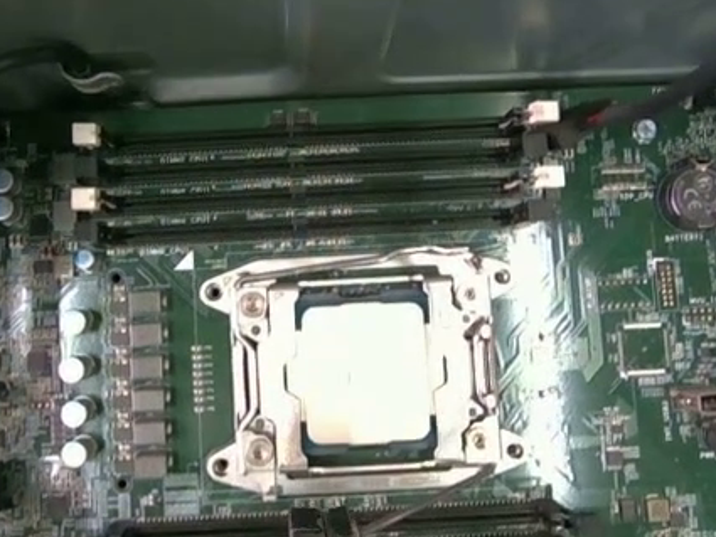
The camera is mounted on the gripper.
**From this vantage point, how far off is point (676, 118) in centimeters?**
23.2

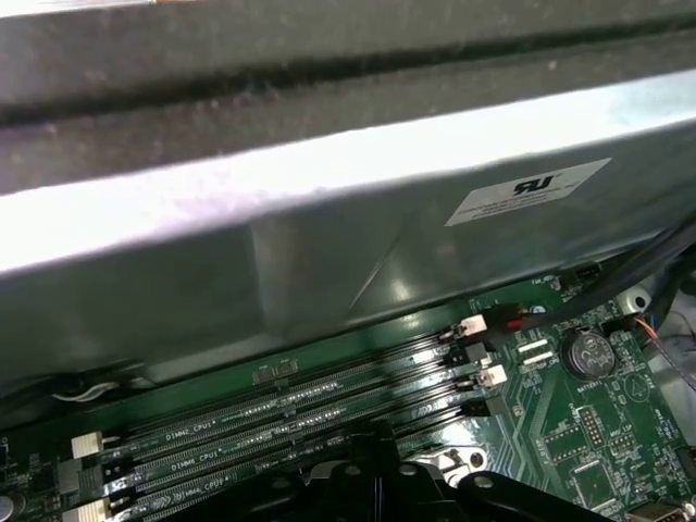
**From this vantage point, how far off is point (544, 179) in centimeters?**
8.0

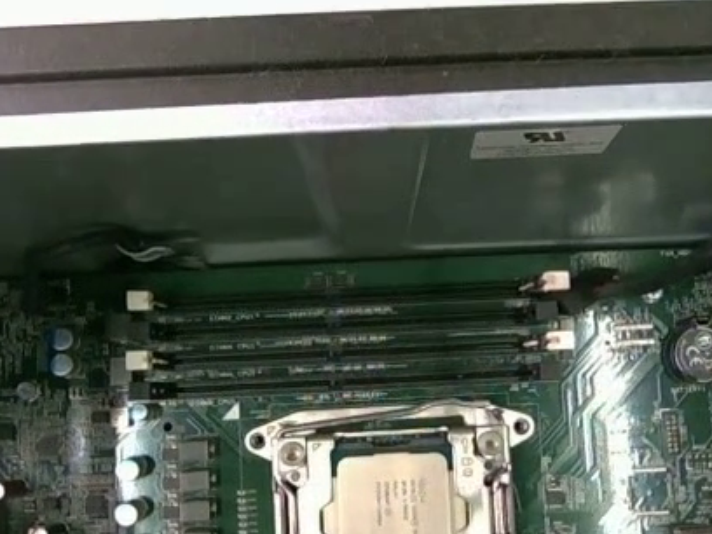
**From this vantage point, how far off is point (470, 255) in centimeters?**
25.1

